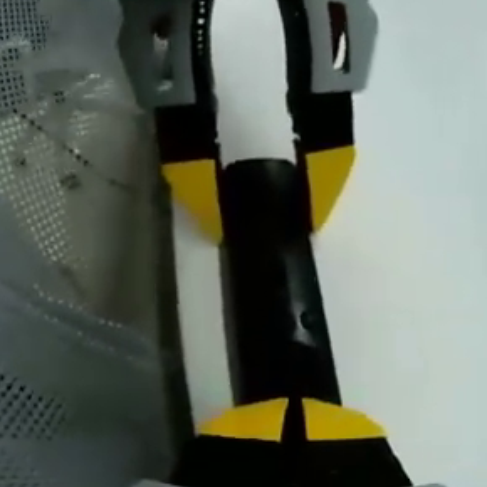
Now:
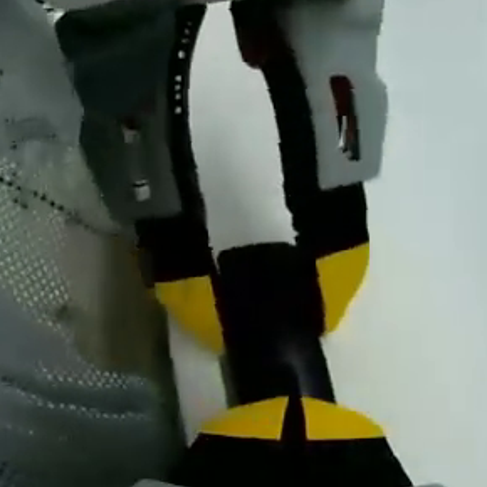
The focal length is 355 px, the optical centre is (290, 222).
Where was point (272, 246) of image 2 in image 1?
[272, 161]
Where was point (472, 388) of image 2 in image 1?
[453, 311]
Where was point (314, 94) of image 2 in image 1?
[313, 14]
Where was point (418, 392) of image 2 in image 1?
[401, 306]
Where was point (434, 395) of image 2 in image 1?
[416, 311]
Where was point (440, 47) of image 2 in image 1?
[443, 25]
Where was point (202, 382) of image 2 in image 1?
[198, 277]
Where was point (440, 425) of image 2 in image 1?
[422, 342]
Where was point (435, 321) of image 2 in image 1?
[420, 245]
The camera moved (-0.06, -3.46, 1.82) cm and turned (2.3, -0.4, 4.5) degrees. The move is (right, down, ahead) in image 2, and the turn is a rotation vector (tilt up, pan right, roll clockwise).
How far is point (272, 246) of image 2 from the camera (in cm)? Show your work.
Same point in image 1: (272, 161)
Lens distortion: small
With the camera's turn undone = (272, 161) rotated by (-2.3, 0.4, -4.5) degrees = (270, 177)
Shift in y = 177 - 246 = -69 px
Pixels from centre = 177 - 222 = -45 px
Depth = (focal length * move down - pixels from centre * move ahead) / shift = (355 * (-3.46) - (-45) * 1.82) / (-69) = (-1228.3 - (-81.9)) / (-69) = -1146.4 / (-69) = 16.6 cm
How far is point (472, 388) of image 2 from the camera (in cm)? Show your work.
Same point in image 1: (453, 311)
Lens distortion: too large to triangulate
Depth by eye ≈ 13.9 cm
